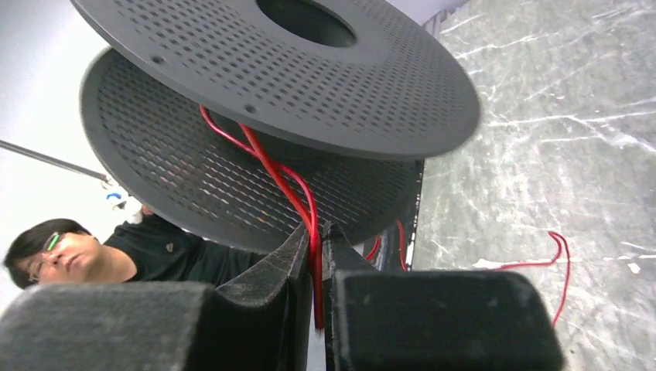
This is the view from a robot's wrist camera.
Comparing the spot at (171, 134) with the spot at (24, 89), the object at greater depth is the spot at (24, 89).
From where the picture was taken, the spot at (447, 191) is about forty-eight centimetres away.
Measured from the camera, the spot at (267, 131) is ten centimetres away.
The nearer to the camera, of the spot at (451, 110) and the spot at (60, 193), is the spot at (451, 110).
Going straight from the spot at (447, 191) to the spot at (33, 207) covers two hundred seventy-six centimetres.
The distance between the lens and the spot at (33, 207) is two hundred twenty centimetres.
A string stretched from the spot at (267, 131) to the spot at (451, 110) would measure nine centimetres.
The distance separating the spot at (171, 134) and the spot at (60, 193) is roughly two hundred seventy-eight centimetres.
